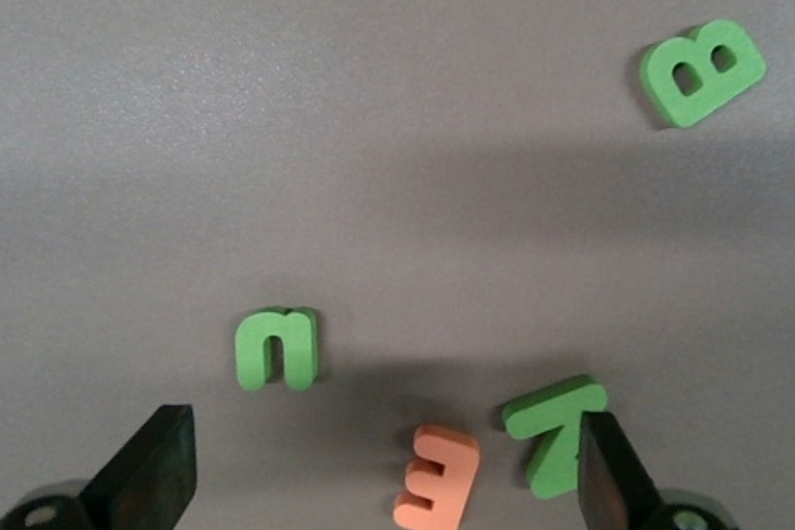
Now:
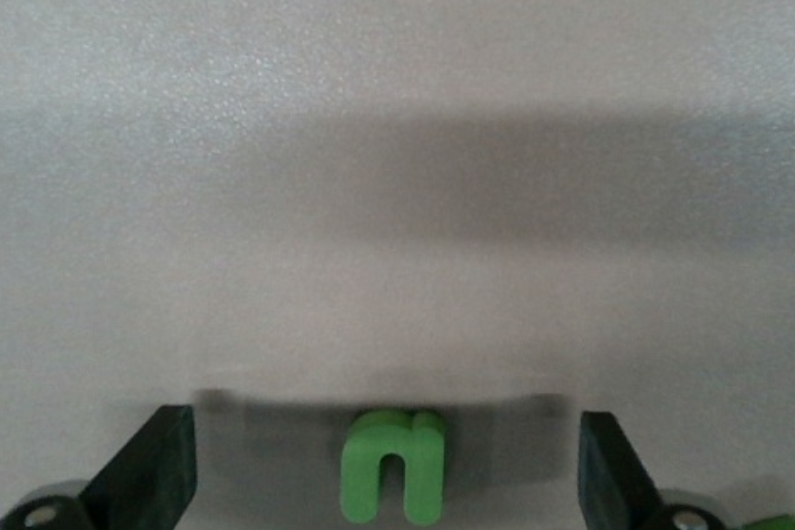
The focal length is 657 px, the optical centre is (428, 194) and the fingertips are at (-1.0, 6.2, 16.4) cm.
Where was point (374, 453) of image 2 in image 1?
[259, 335]
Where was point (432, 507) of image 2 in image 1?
[305, 373]
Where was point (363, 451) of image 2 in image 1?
[251, 334]
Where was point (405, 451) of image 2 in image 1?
[281, 330]
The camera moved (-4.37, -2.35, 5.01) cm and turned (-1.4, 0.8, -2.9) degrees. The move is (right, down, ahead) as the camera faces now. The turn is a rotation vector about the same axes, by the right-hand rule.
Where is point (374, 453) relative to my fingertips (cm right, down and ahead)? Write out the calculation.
In image 1: (259, 335)
Lens distortion: small
Without the rotation = (259, 335) rotated by (1.4, -0.8, 2.9) degrees = (244, 310)
Disparity in y = 310 - 453 = -143 px
Pixels from centre = 310 - 194 = 116 px
Depth = (focal length · move down - pixels from centre · move ahead) / disparity = (657 · (-2.35) - 116 · 5.01) / (-143) = (-1543.95 - 581.16) / (-143) = -2125.11 / (-143) = 14.9 cm
Right of the camera = (x - centre x) · depth / focal length = (374 - 428) · 14.9 / 657 = -1.2 cm
Down from the camera = (y - centre y) · depth / focal length = (453 - 194) · 14.9 / 657 = 5.9 cm
From the fingertips = (right, down, depth) - fingertips = (-1.2, 5.9, 14.9) - (-1.0, 6.2, 16.4) = (-0.2, -0.3, -1.5) cm
Is that point where the fingertips would close? yes
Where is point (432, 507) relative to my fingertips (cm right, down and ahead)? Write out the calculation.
In image 1: (305, 373)
Lens distortion: small
Without the rotation = (305, 373) rotated by (1.4, -0.8, 2.9) degrees = (288, 350)
Disparity in y = 350 - 507 = -157 px
Pixels from centre = 350 - 194 = 156 px
Depth = (focal length · move down - pixels from centre · move ahead) / disparity = (657 · (-2.35) - 156 · 5.01) / (-157) = (-1543.95 - 781.56) / (-157) = -2325.51 / (-157) = 14.8 cm
Right of the camera = (x - centre x) · depth / focal length = (432 - 428) · 14.8 / 657 = 0.1 cm
Down from the camera = (y - centre y) · depth / focal length = (507 - 194) · 14.8 / 657 = 7.1 cm
From the fingertips = (right, down, depth) - fingertips = (0.1, 7.1, 14.8) - (-1.0, 6.2, 16.4) = (1.1, 0.9, -1.6) cm
Is that point where the fingertips would close? yes
